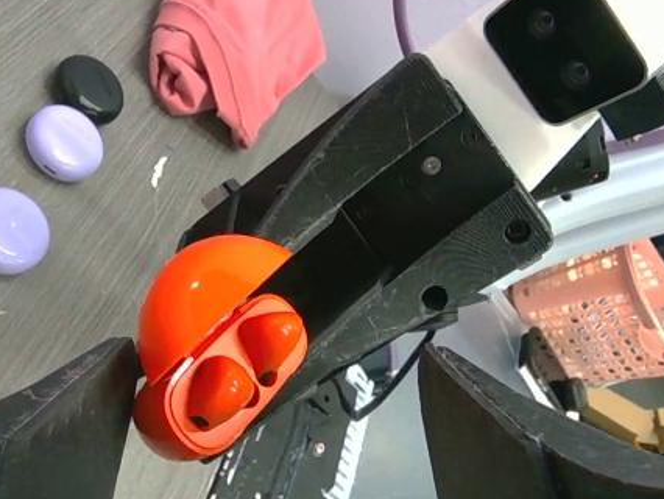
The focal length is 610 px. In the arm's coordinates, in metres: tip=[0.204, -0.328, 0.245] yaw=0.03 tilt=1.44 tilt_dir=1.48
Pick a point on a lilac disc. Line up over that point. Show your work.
Lilac disc: pixel (5, 236)
Where the gripper would land: (274, 350)
Error right in the image ≈ -0.007 m
Error up in the image ≈ 0.122 m
Image right, in the arm's axes = (cos(yaw), sin(yaw)) = (cos(0.03), sin(0.03)) = (1.000, 0.030)
Image up, in the arm's axes = (-sin(yaw), cos(yaw)) = (-0.030, 1.000)
Move = error right * image right + error up * image up = -0.007 * (1.000, 0.030) + 0.122 * (-0.030, 1.000) = (-0.011, 0.122) m
Goal = tip + move = (0.204, -0.328) + (-0.011, 0.122) = (0.193, -0.206) m
Length of the move = sqrt((-0.011)^2 + 0.122^2) = 0.122 m
Lined up to begin with (within 0.02 m)? 0.122 >= 0.02, so no
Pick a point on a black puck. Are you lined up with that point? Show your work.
Black puck: pixel (88, 84)
Where the gripper would land: (274, 350)
Error right in the image ≈ 0.016 m (measured parallel to the ground, though from here the point appears left of the landing spot)
Error up in the image ≈ 0.252 m
Image right, in the arm's axes = (cos(yaw), sin(yaw)) = (cos(0.03), sin(0.03)) = (1.000, 0.030)
Image up, in the arm's axes = (-sin(yaw), cos(yaw)) = (-0.030, 1.000)
Move = error right * image right + error up * image up = 0.016 * (1.000, 0.030) + 0.252 * (-0.030, 1.000) = (0.008, 0.252) m
Goal = tip + move = (0.204, -0.328) + (0.008, 0.252) = (0.212, -0.076) m
Length of the move = sqrt(0.008^2 + 0.252^2) = 0.252 m
Lined up (within 0.02 m)? 0.252 >= 0.02, so no
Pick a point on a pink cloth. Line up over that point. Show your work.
Pink cloth: pixel (237, 36)
Where the gripper would land: (274, 350)
Error right in the image ≈ 0.115 m (measured parallel to the ground, though from here the point appears left of the landing spot)
Error up in the image ≈ 0.361 m
Image right, in the arm's axes = (cos(yaw), sin(yaw)) = (cos(0.03), sin(0.03)) = (1.000, 0.030)
Image up, in the arm's axes = (-sin(yaw), cos(yaw)) = (-0.030, 1.000)
Move = error right * image right + error up * image up = 0.115 * (1.000, 0.030) + 0.361 * (-0.030, 1.000) = (0.104, 0.364) m
Goal = tip + move = (0.204, -0.328) + (0.104, 0.364) = (0.308, 0.036) m
Length of the move = sqrt(0.104^2 + 0.364^2) = 0.379 m
Lined up to begin with (within 0.02 m)? 0.379 >= 0.02, so no
